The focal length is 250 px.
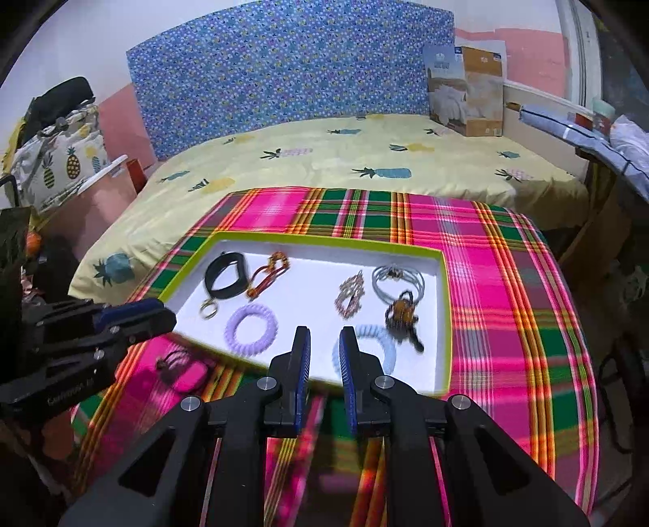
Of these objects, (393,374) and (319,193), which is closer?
(393,374)

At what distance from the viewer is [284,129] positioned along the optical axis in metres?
1.14

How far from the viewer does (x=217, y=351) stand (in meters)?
0.18

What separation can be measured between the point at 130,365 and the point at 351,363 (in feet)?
0.85

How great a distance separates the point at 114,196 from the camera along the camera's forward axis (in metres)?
0.78

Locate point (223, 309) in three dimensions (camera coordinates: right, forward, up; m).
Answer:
(-0.106, 0.249, -0.039)

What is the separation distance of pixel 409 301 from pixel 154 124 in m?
1.62

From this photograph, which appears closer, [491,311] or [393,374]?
[393,374]

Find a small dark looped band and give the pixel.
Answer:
(172,363)

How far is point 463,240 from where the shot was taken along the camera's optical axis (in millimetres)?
293

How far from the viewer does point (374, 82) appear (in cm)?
110.6

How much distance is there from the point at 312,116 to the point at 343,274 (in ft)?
4.27

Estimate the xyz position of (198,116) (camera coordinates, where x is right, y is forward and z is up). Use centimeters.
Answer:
(-70.2, 108.2, 88.1)

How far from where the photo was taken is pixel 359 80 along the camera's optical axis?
1.10 meters

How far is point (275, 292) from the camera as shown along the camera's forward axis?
25.9 cm

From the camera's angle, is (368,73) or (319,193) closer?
(319,193)

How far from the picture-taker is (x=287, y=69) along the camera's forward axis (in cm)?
100.5

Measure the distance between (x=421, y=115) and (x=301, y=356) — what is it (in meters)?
1.67
